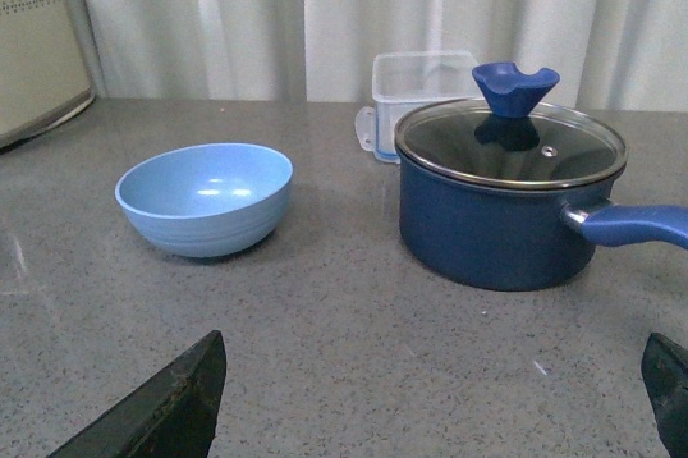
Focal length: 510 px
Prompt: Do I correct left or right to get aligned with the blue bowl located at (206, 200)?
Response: Left

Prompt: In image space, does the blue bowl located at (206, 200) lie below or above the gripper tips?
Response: Above

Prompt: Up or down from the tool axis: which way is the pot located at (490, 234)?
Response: Down

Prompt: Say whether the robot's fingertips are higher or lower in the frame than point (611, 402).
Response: Higher

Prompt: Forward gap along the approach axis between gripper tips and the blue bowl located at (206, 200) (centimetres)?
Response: 33 cm

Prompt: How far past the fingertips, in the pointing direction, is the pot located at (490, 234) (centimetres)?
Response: 22 cm

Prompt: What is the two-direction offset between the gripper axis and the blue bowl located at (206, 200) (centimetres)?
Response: Left: 17 cm, down: 13 cm

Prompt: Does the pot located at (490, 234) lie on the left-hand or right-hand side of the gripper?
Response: Right

